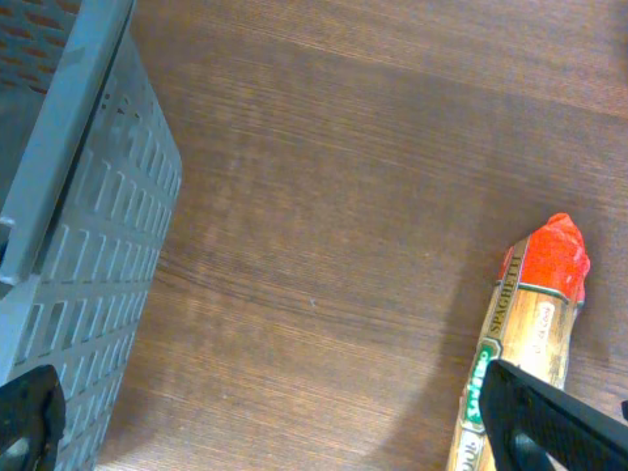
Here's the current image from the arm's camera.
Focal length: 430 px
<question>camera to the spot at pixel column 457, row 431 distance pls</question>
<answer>around 38.2cm</answer>
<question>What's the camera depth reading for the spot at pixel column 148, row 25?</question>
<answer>around 44.1cm</answer>
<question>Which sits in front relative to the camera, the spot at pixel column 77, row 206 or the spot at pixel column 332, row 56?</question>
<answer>the spot at pixel column 77, row 206</answer>
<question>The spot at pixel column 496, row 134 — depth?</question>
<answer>around 44.3cm</answer>
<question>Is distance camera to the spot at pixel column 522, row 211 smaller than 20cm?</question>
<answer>no</answer>
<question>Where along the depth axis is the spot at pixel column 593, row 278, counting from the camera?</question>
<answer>around 42.8cm</answer>
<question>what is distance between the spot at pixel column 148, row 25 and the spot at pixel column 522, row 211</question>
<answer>around 43.2cm</answer>
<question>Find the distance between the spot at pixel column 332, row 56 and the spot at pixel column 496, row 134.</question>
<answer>around 18.4cm</answer>
